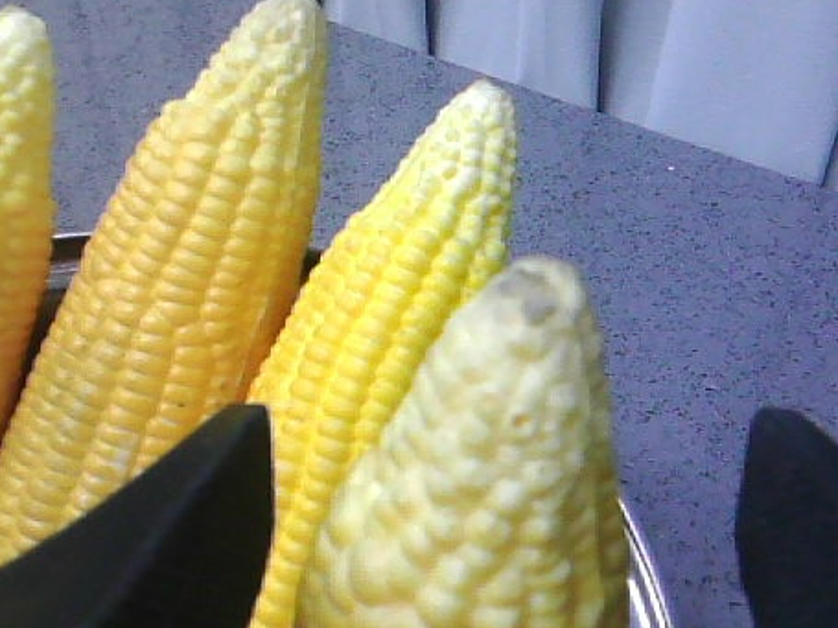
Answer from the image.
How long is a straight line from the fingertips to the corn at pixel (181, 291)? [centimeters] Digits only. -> 9.0
